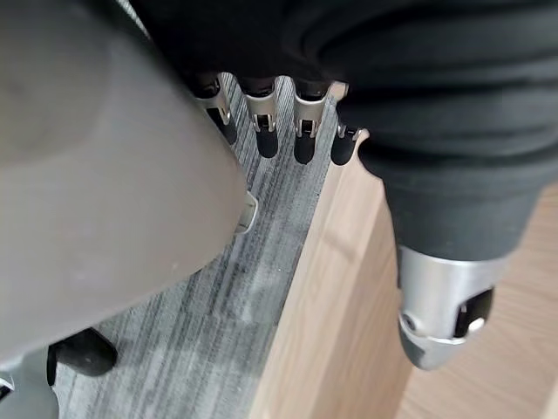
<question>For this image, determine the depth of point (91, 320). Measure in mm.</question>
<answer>Approximately 77 millimeters.</answer>
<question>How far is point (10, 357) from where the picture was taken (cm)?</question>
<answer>Maybe 6 centimeters.</answer>
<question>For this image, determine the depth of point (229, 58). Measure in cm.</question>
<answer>It's 8 centimeters away.</answer>
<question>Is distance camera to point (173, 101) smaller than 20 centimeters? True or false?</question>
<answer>true</answer>
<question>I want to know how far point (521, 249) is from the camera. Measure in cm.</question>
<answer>About 48 centimeters.</answer>
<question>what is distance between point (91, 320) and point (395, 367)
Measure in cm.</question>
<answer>Around 55 centimeters.</answer>
